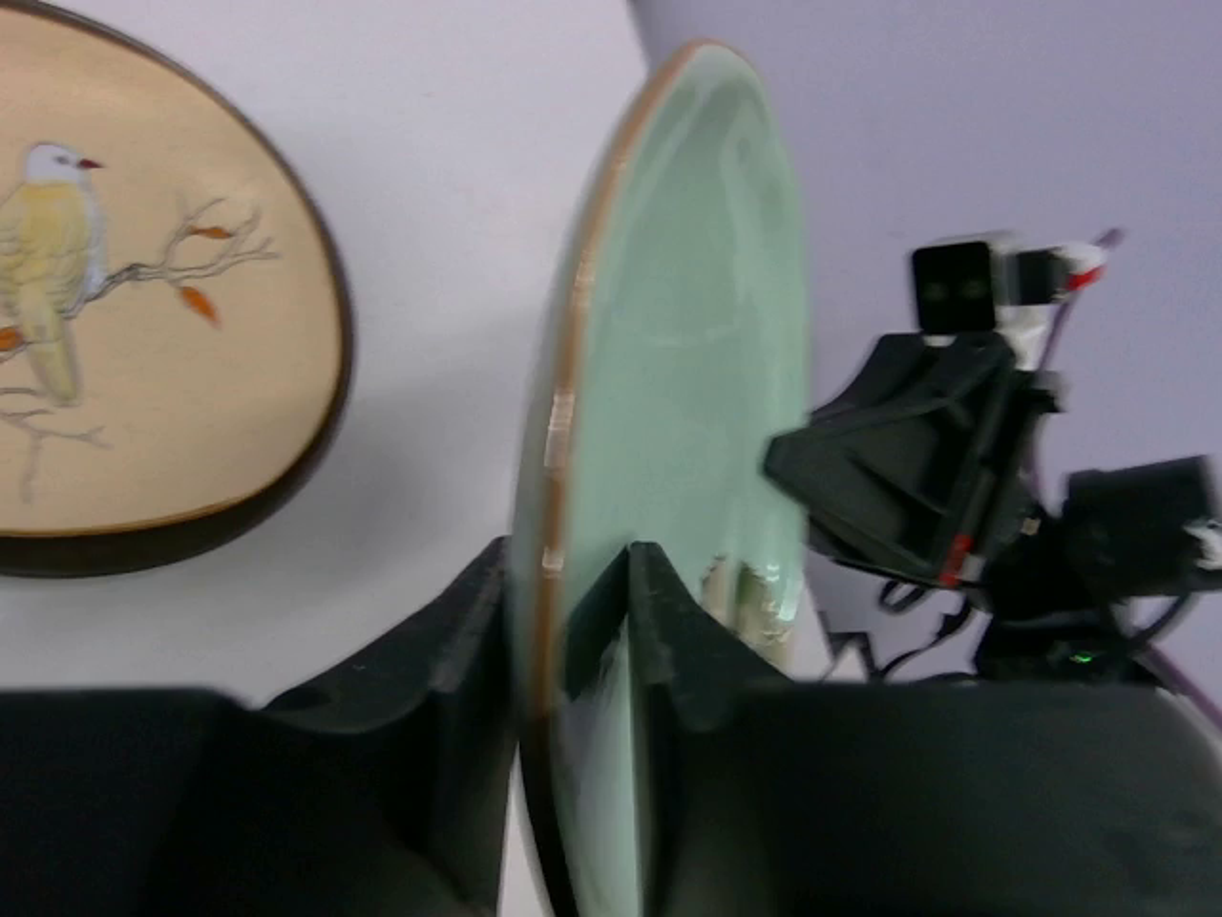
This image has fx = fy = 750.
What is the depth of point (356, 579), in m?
0.370
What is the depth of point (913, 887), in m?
0.028
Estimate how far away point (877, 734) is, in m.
0.032
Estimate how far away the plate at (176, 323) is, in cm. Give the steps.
True size ~ 20.4 cm
Edge pixels: (175, 67), (175, 558)
Size in pixels = 558 - 67 = 491 px
Distance = focal length * true size / size in pixels = 750 * 20.4 / 491 = 31.2 cm
